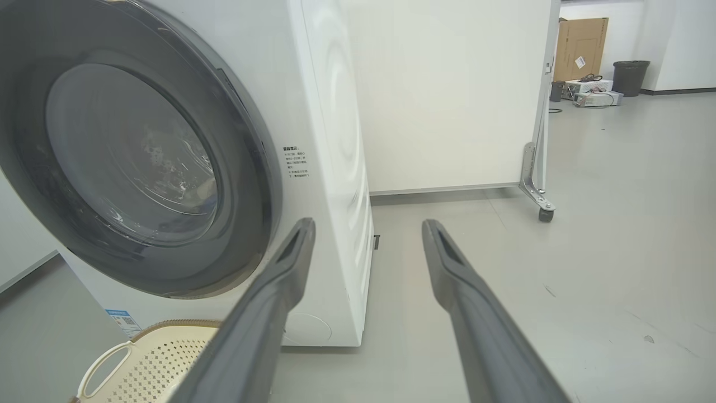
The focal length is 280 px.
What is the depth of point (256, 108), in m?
0.349
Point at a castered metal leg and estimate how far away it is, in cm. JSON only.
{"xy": [529, 181], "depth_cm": 101.4}
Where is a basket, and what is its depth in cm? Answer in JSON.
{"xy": [140, 336], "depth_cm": 52.6}
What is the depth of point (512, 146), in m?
0.953
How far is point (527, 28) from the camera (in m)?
0.770
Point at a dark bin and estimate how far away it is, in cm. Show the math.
Position in the image: (629, 76)
Opposite edges: (629, 96), (631, 60)
Size in pixels = √((631 - 629)² + (96 - 60)²) = 36 px
Real size ≈ 31.1 cm
Distance = focal length · real size / size in pixels = 280 · 31.1 / 36 = 241.9 cm
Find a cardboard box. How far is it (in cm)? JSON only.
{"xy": [579, 48], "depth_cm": 255.8}
